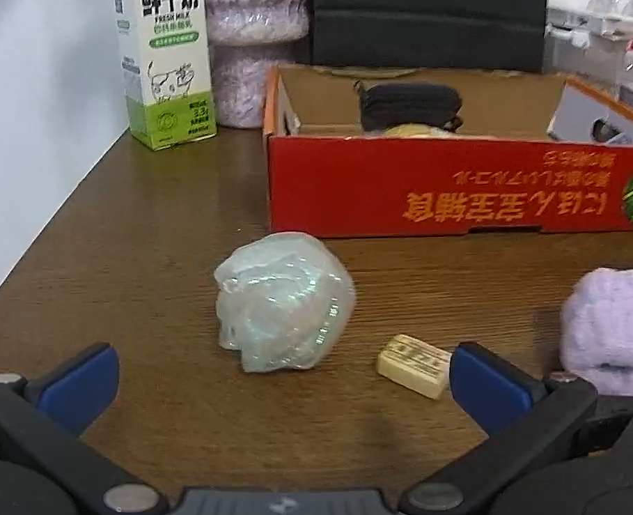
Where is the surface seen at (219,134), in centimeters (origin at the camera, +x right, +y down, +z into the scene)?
(-10.0, -12.6, 51.9)

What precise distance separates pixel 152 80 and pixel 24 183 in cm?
36.4

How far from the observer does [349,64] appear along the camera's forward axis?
502 mm

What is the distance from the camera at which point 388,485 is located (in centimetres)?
18.2

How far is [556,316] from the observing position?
26.7 cm

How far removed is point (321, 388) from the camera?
0.744ft

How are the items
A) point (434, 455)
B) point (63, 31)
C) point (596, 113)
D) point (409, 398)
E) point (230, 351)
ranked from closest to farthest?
1. point (434, 455)
2. point (409, 398)
3. point (230, 351)
4. point (596, 113)
5. point (63, 31)

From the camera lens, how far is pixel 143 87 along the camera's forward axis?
1.471 feet

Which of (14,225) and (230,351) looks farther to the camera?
(14,225)

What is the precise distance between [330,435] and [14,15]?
2.154 ft

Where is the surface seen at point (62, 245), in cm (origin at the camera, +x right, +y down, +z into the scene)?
(-17.5, -0.6, 32.9)

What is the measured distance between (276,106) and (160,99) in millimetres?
157

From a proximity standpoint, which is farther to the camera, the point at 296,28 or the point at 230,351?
the point at 296,28

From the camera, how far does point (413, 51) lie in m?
0.497

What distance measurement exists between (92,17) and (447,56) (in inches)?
17.07

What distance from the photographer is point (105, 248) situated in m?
0.327

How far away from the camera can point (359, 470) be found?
0.189 meters

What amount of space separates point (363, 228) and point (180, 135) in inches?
9.72

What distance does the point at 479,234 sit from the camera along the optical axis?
1.128 ft

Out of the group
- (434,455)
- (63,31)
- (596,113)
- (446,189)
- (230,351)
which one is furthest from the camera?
(63,31)

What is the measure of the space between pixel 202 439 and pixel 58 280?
0.157 m

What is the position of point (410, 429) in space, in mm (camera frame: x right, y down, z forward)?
(39, 72, 206)

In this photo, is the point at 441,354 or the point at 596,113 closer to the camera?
the point at 441,354
